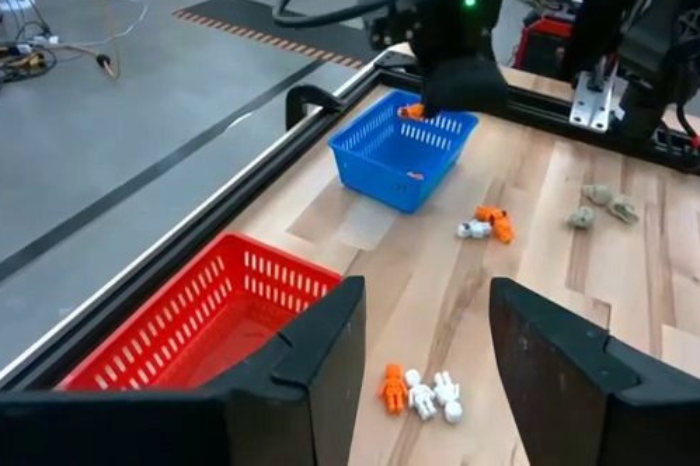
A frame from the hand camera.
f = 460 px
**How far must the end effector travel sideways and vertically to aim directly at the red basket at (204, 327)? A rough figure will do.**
Left: 15 cm, down: 14 cm.

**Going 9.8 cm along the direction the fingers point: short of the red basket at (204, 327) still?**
Yes.

